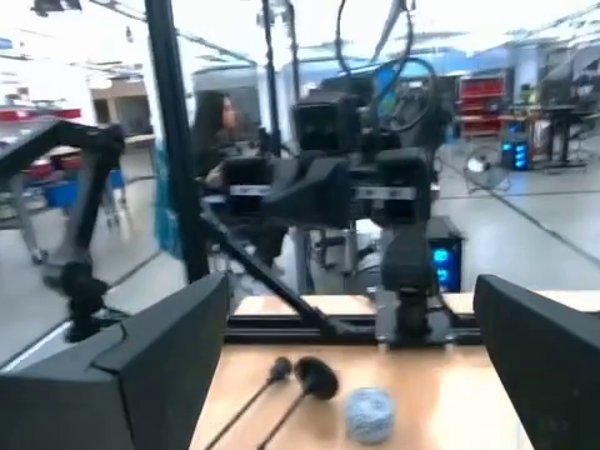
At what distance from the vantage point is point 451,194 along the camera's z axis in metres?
4.782

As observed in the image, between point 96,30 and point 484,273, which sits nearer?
point 484,273

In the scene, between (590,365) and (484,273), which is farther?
(484,273)

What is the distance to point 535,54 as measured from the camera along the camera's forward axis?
4832 mm

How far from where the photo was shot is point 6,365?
220.7 centimetres

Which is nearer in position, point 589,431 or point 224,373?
point 589,431

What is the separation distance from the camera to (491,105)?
5.122 m

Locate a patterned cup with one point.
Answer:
(366, 410)

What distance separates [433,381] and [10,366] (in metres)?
2.399

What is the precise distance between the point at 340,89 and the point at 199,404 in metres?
0.324

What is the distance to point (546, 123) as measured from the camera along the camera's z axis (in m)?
5.077

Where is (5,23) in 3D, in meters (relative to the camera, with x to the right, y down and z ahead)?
(-3.261, -2.241, 4.604)

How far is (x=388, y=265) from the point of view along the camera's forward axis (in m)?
0.651

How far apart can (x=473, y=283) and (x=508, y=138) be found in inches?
133.83

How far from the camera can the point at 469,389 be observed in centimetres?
54.6

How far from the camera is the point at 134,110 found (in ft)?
17.163

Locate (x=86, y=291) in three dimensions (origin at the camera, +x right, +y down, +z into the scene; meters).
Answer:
(-0.385, 0.121, 0.750)

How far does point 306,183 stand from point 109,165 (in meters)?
0.584
